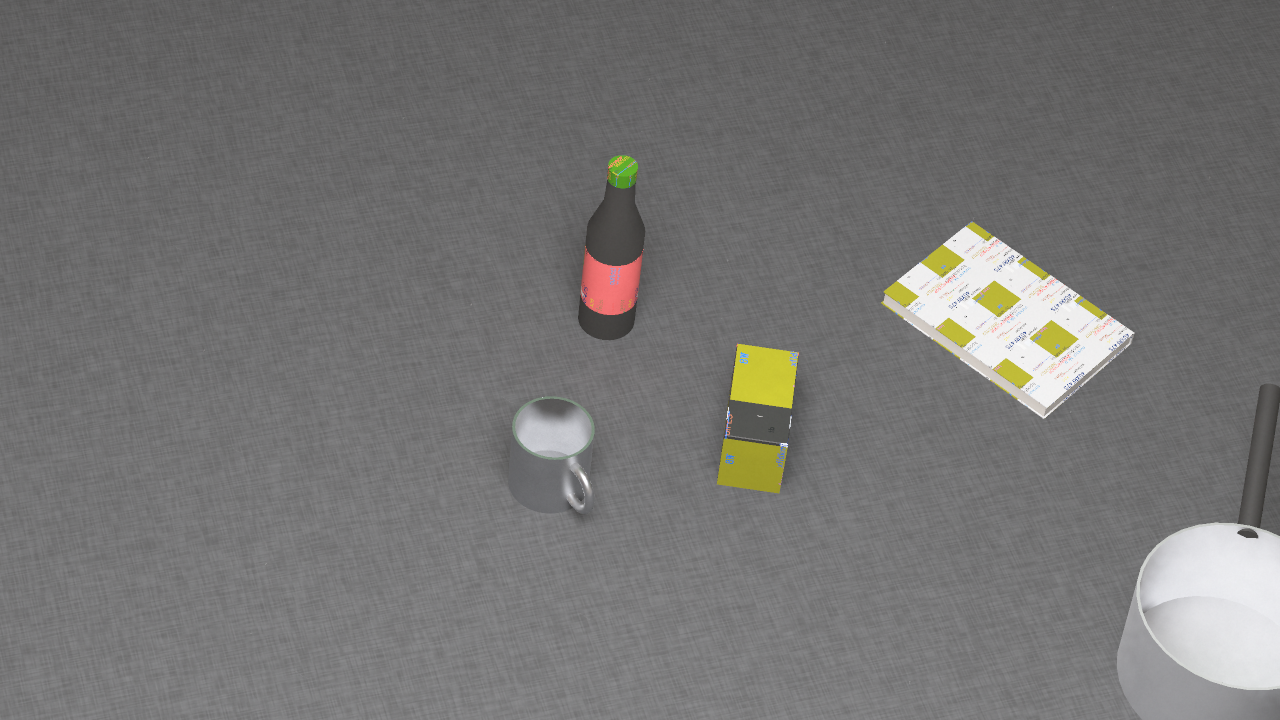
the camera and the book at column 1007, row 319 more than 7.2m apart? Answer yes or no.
no

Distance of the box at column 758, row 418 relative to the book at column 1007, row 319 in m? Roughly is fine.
0.4

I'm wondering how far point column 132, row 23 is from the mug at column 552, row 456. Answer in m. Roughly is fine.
0.8

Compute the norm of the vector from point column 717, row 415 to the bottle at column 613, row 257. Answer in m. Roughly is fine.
0.2

